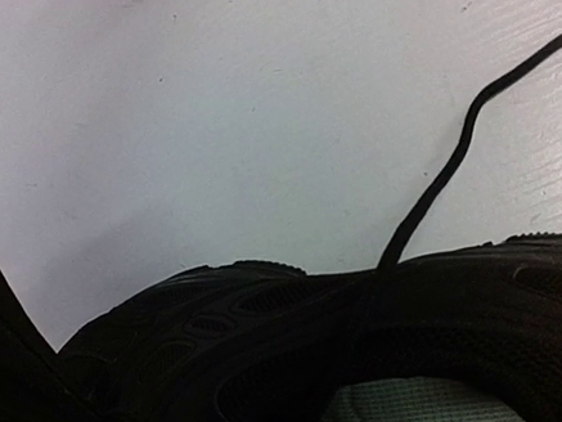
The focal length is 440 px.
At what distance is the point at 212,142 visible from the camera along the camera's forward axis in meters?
0.223

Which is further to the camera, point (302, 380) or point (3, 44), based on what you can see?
point (3, 44)

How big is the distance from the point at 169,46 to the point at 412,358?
0.739 feet

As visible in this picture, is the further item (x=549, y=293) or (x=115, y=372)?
(x=115, y=372)

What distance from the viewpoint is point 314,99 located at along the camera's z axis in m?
0.195

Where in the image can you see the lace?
[454,156]

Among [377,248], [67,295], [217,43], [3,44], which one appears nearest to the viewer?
[377,248]

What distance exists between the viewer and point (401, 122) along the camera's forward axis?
0.175m

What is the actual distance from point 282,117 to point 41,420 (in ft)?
0.537

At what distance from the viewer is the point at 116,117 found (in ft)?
0.864

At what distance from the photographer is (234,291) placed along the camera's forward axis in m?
0.151

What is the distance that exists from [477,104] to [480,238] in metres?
0.053

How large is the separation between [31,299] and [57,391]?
282 millimetres

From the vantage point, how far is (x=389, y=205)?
0.176 m

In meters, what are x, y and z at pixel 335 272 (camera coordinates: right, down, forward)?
(0.023, 0.026, 0.185)

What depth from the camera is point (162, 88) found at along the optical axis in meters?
0.244

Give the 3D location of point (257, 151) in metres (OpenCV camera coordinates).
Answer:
(-0.011, -0.029, 0.209)

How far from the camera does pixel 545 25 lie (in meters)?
0.146
